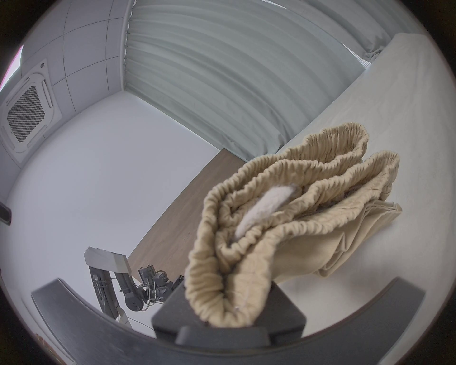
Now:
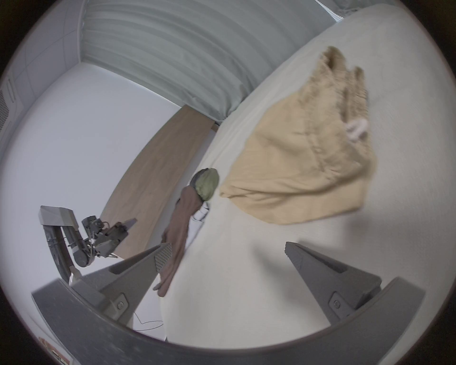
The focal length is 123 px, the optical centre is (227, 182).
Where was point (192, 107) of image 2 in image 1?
[230, 151]
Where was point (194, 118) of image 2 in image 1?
[232, 162]
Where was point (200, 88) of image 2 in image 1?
[239, 134]
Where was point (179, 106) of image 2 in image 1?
[218, 149]
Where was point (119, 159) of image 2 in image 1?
[160, 196]
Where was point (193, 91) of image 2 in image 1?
[232, 136]
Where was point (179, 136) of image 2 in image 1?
[218, 180]
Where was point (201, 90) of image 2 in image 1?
[240, 136]
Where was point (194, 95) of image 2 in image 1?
[233, 140]
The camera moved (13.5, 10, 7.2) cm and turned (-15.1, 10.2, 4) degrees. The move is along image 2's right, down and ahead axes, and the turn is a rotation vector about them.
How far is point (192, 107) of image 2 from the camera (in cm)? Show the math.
In image 1: (230, 151)
Lens distortion: too large to triangulate
Depth by eye ≈ 116.4 cm
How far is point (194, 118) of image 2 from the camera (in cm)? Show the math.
In image 1: (232, 162)
Lens distortion: too large to triangulate
Depth by eye ≈ 117.7 cm
